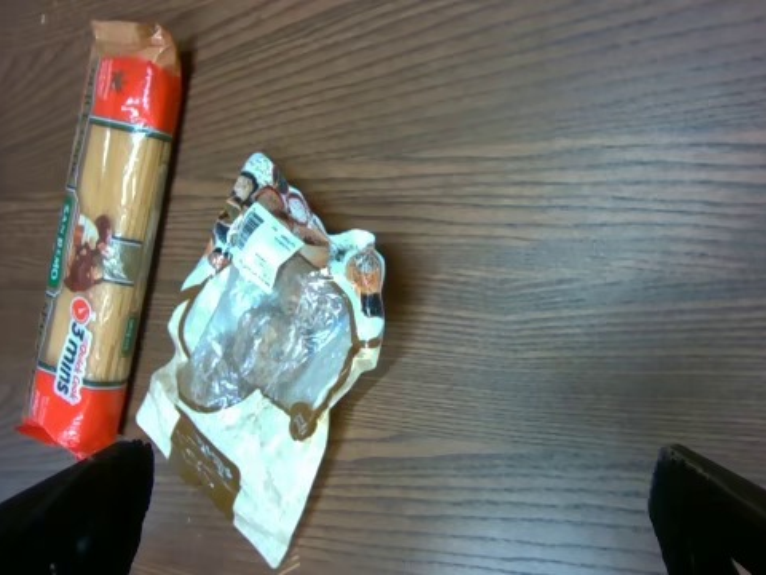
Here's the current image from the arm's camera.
The axial distance from the jaws to the packet @ column 276, row 325 is 192 mm.
With respect to the fingers, the packet @ column 276, row 325 is located on the left.
